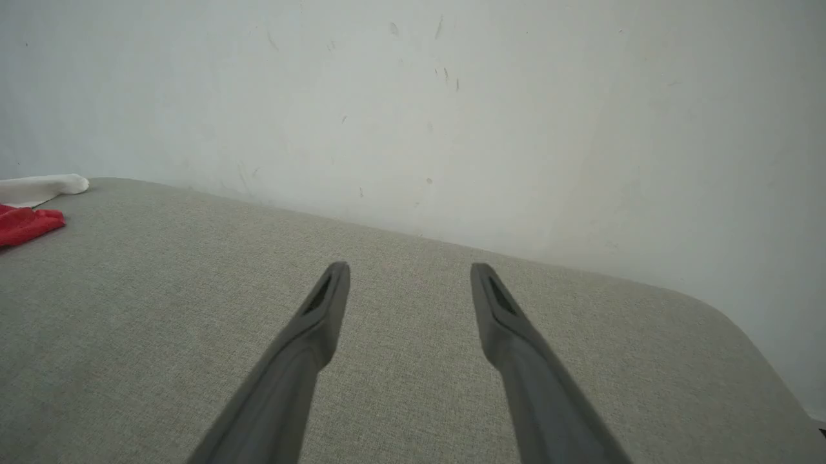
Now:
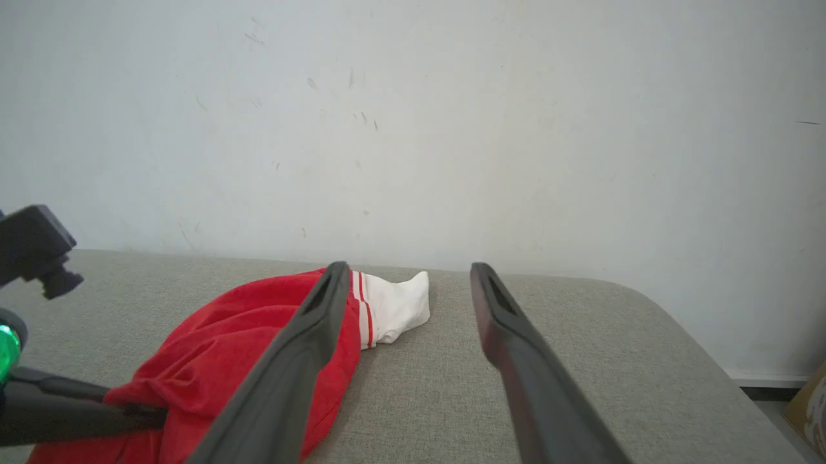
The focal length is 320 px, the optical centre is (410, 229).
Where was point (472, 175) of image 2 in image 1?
[556, 156]
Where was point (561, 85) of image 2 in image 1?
[689, 63]
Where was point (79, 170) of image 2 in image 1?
[145, 101]
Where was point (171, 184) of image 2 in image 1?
[233, 126]
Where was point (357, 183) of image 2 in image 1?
[426, 148]
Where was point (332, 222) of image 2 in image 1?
[392, 186]
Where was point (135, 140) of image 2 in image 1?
[201, 75]
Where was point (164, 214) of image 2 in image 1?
[224, 156]
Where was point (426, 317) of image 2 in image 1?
hidden
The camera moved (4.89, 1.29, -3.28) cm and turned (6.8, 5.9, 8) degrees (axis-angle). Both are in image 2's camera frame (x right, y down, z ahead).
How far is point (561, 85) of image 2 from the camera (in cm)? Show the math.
Same point in image 1: (689, 63)
Lens distortion: too large to triangulate
Depth ≈ 45.6 cm
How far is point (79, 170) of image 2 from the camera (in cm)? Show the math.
Same point in image 1: (145, 101)
Lens distortion: too large to triangulate
Depth ≈ 60.6 cm
